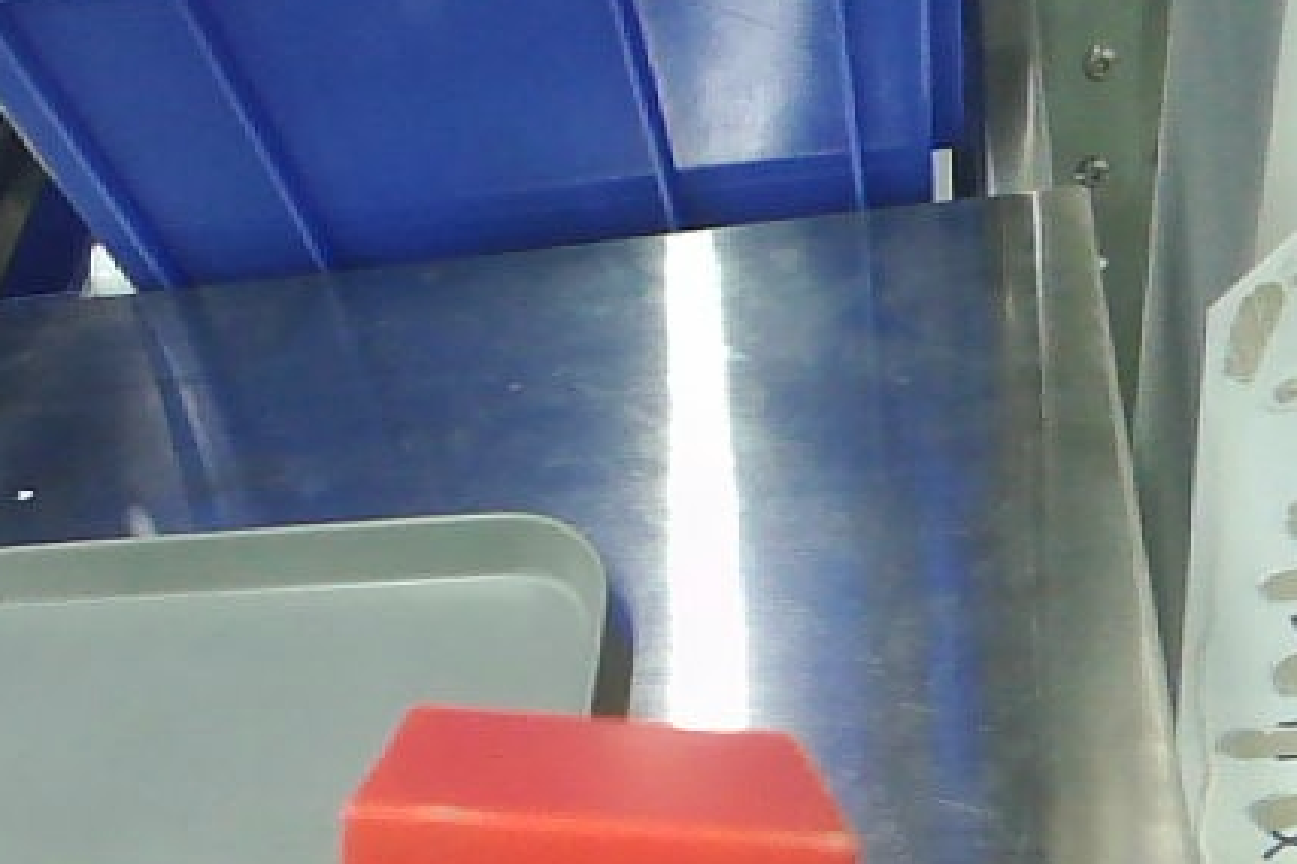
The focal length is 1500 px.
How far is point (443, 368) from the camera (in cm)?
49.6
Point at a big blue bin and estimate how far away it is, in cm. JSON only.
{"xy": [256, 89], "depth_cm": 50.6}
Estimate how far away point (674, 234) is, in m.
0.51
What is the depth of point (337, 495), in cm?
46.7
